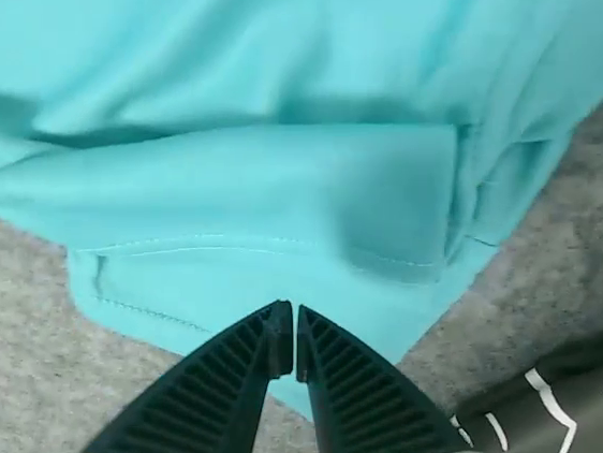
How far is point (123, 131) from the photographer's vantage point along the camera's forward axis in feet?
0.52

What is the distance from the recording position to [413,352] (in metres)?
0.19

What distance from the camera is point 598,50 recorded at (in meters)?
0.13

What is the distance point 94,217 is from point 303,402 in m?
0.11

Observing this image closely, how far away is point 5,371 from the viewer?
0.21 meters

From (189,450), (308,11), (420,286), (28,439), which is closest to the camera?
(189,450)

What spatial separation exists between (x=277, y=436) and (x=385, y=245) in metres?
0.11

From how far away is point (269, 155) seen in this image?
0.14 metres

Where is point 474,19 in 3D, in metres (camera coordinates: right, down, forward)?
(0.047, -0.057, 0.132)

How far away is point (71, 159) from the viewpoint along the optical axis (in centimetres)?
15.5

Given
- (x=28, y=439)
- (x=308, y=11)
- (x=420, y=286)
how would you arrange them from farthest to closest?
(x=28, y=439), (x=420, y=286), (x=308, y=11)

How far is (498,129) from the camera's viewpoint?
5.67 inches

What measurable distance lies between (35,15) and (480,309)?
0.559ft

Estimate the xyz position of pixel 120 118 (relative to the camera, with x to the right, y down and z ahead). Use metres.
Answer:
(-0.056, -0.033, 0.155)

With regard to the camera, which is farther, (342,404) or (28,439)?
(28,439)

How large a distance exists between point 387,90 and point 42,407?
7.82 inches

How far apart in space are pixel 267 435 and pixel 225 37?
0.16 meters

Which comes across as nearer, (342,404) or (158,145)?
(342,404)

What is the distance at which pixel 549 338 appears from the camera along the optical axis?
0.581 ft

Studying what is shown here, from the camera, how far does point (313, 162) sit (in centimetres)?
14.2

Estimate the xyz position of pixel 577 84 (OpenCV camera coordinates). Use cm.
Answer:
(7.9, -4.1, 13.6)

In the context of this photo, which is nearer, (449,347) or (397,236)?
(397,236)

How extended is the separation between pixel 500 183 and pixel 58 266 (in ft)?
0.52
